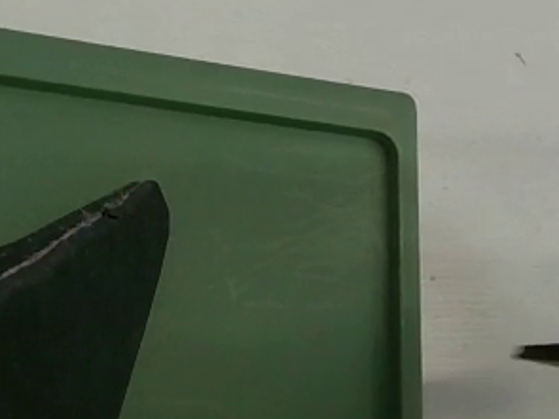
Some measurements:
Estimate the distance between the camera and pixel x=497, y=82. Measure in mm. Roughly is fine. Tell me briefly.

461 millimeters or so.

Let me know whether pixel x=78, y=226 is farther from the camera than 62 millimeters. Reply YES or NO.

YES.

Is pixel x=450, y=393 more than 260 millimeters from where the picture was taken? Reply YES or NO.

YES.

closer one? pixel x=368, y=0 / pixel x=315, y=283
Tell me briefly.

Going with pixel x=315, y=283.

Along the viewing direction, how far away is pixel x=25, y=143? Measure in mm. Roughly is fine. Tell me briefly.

Looks like 154 millimeters.

